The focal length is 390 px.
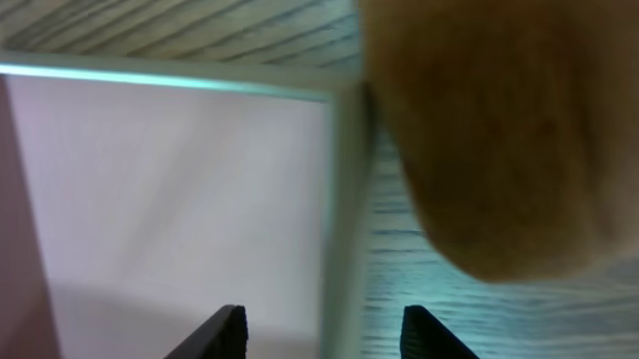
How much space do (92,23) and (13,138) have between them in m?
0.077

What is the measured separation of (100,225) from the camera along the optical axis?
0.677 ft

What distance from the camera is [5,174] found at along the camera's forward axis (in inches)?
7.72

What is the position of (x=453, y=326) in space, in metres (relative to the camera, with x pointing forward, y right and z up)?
(0.174, 0.060, -0.066)

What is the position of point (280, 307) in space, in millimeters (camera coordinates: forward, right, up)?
(191, -19, -63)

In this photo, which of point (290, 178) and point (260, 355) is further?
point (260, 355)

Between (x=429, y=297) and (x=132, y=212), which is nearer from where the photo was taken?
(x=429, y=297)

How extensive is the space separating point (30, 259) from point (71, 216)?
0.125 feet

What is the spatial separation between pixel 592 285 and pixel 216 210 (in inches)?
6.37

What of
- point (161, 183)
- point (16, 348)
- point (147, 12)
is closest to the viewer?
point (147, 12)

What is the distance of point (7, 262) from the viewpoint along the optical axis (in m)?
0.203

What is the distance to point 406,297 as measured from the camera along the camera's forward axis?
6.91 inches

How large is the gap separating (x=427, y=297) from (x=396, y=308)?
0.049 ft

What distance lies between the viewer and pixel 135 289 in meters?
0.213

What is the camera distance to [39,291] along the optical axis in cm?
22.4

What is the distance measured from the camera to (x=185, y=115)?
0.173 meters

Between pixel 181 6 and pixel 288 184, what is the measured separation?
8.6 cm

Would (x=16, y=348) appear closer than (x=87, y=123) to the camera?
No

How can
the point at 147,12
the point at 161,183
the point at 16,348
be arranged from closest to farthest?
the point at 147,12 < the point at 161,183 < the point at 16,348

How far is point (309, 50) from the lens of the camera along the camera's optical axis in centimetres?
15.5

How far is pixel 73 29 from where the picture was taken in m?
0.178

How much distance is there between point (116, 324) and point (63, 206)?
2.94 inches

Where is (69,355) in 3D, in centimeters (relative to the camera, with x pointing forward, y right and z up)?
(24.1, -15.7, -11.1)
